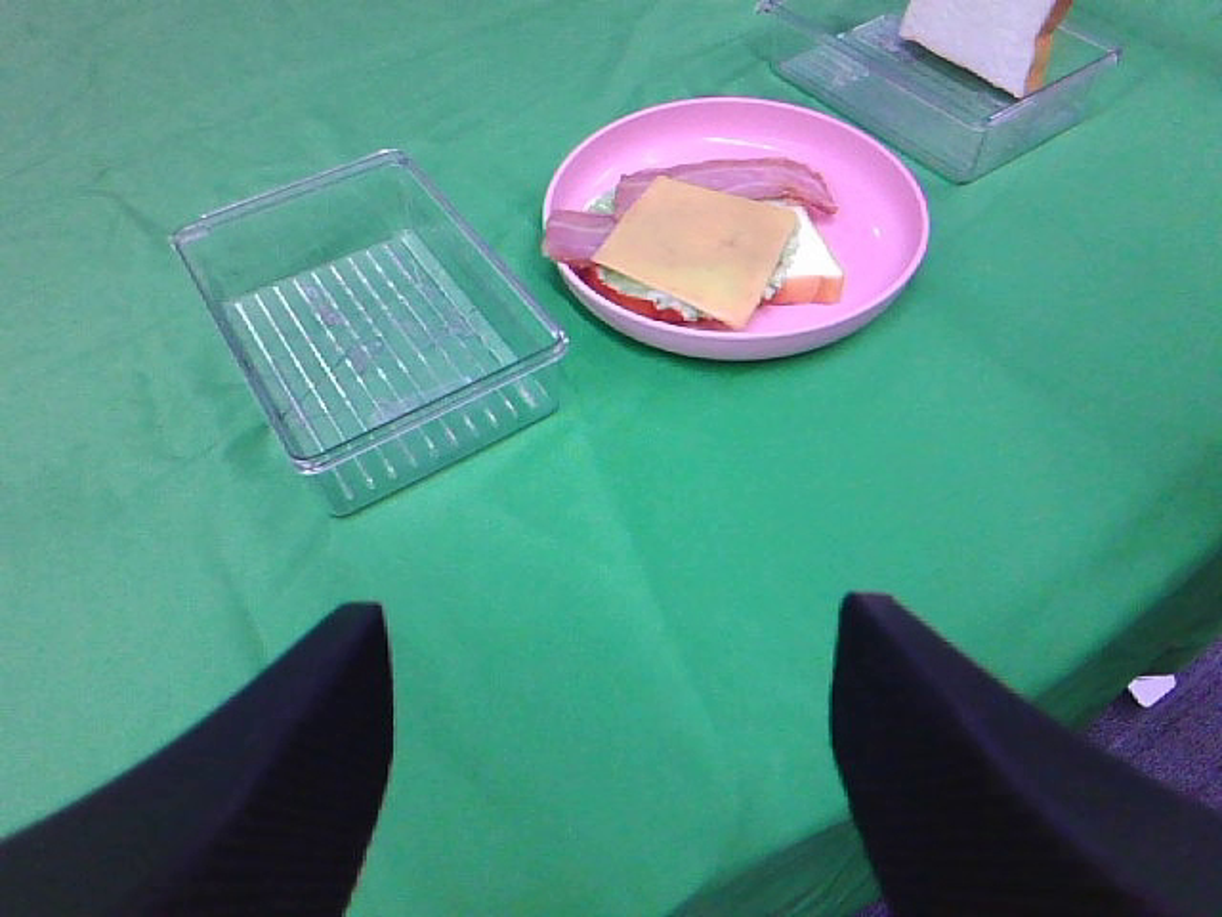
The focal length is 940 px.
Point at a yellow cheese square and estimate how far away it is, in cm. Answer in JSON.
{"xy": [707, 247], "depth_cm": 49.7}
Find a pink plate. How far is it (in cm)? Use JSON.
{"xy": [875, 237], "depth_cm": 53.7}
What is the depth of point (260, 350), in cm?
50.4
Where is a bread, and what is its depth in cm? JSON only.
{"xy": [999, 39], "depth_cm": 62.4}
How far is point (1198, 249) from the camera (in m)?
0.54
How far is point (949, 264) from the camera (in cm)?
53.3
